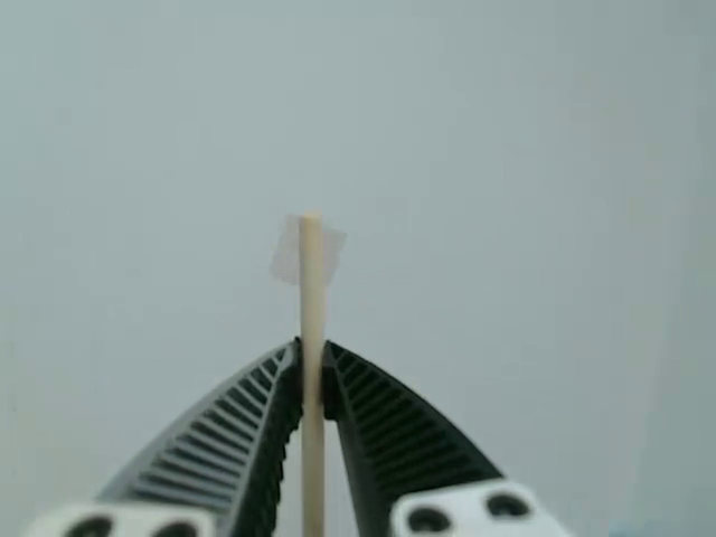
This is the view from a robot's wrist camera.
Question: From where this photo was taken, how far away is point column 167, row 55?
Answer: about 35.7 cm

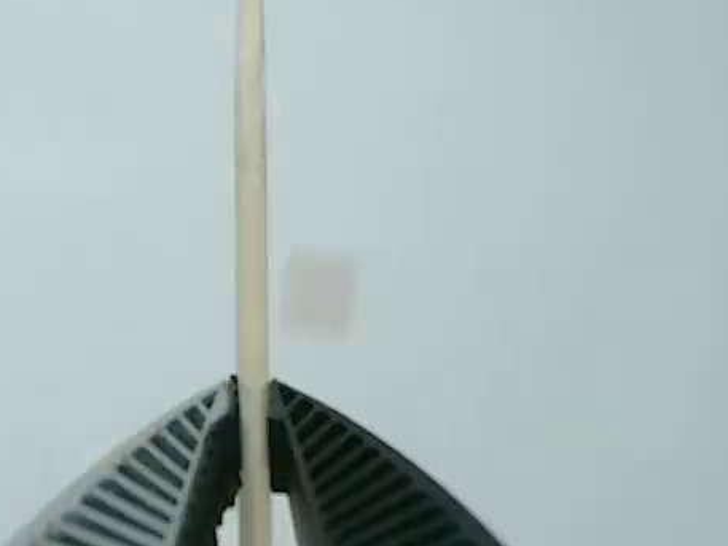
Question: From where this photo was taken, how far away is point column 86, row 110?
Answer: about 42.6 cm

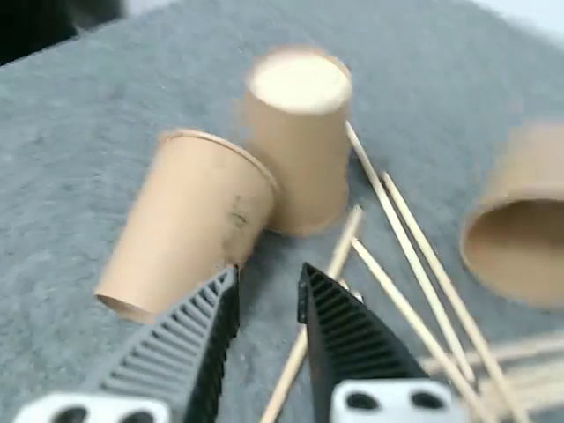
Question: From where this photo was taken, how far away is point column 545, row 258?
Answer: about 23.4 cm

